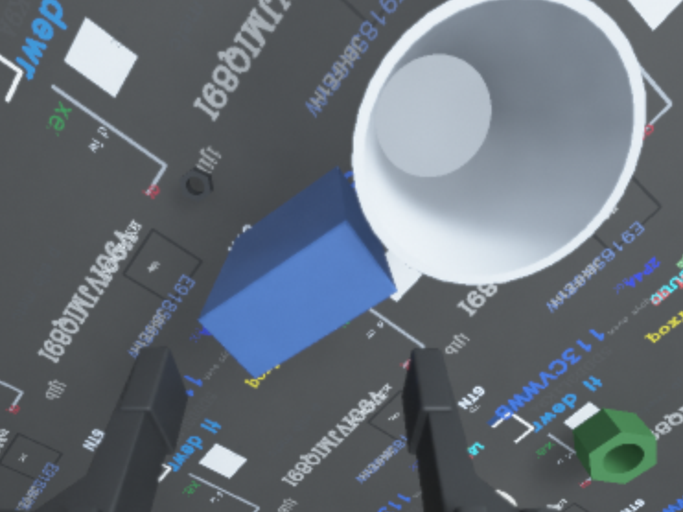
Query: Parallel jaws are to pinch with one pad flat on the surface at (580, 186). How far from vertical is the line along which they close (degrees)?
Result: 82
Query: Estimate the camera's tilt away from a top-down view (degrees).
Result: 23
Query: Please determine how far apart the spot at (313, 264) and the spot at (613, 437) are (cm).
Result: 22.5
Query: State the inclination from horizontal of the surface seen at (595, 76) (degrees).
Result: 82
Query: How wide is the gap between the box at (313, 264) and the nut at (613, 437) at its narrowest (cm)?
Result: 18.9
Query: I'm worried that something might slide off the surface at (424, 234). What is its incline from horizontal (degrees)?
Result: 82
